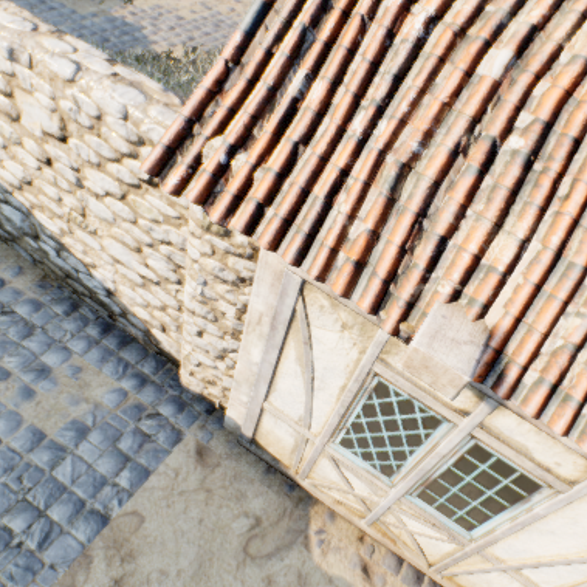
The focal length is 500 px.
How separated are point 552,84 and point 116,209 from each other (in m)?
3.58

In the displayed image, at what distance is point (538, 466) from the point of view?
304 centimetres

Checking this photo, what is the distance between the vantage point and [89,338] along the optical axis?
5908 mm

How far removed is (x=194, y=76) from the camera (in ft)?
30.7

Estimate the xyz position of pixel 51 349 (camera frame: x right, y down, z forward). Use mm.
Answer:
(-2512, 582, 5757)

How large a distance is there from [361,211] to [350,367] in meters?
1.18

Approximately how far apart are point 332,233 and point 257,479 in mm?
3216

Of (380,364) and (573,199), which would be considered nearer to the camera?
(573,199)

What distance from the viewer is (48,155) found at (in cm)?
468

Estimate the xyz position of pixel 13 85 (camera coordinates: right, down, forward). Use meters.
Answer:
(-2.22, -1.69, 4.35)

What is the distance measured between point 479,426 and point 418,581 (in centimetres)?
259

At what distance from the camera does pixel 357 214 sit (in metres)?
3.02

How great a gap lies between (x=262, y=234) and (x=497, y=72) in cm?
174

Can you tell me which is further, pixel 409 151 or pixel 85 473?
pixel 85 473

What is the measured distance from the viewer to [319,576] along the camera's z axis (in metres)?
4.76

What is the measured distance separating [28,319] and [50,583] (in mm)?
2690

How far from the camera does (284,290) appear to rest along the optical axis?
134 inches

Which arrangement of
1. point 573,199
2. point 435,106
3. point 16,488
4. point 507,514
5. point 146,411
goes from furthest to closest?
1. point 146,411
2. point 16,488
3. point 507,514
4. point 435,106
5. point 573,199

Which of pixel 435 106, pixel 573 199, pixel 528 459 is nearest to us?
pixel 573 199

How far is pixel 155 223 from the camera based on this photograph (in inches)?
171

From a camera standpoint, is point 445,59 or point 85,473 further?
point 85,473

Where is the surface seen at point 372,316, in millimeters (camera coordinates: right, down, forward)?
(505, 142, 3044)

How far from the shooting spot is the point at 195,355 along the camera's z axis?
5.09 meters
